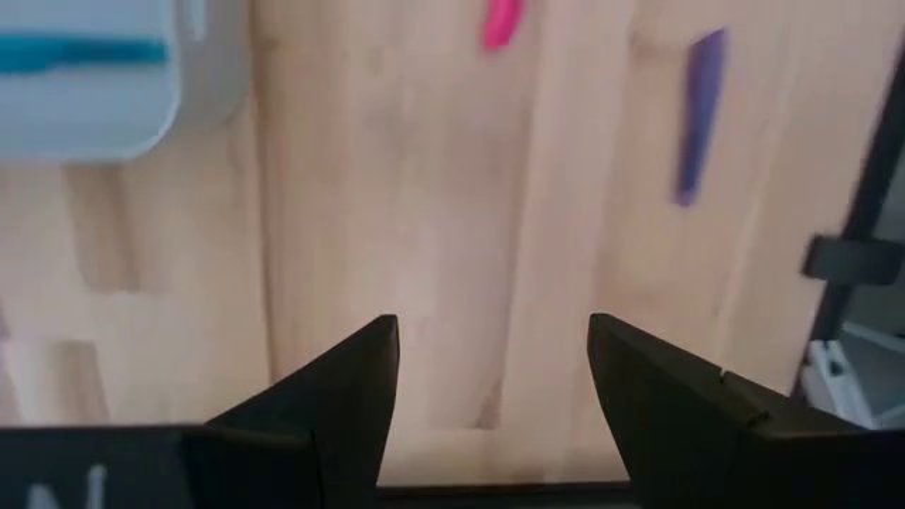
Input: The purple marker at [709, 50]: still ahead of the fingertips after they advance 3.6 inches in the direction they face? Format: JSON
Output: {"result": true}
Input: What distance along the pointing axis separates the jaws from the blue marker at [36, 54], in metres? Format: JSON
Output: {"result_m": 0.125}
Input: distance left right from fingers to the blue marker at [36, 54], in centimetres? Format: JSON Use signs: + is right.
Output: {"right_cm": -19.8}
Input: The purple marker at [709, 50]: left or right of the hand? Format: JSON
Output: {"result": "right"}
